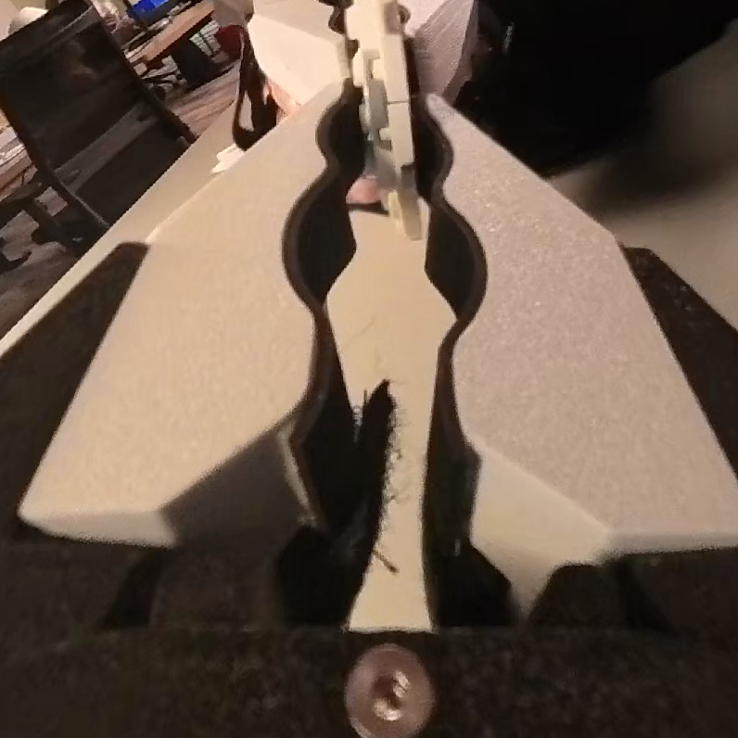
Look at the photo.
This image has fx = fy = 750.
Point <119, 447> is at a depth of 0.075m.
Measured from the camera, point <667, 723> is 0.056m away.
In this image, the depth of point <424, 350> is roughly 0.312m.
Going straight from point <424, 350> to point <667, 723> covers 0.258m.
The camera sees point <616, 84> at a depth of 0.345m.
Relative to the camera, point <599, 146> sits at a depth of 0.343m.
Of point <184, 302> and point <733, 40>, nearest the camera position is point <184, 302>.
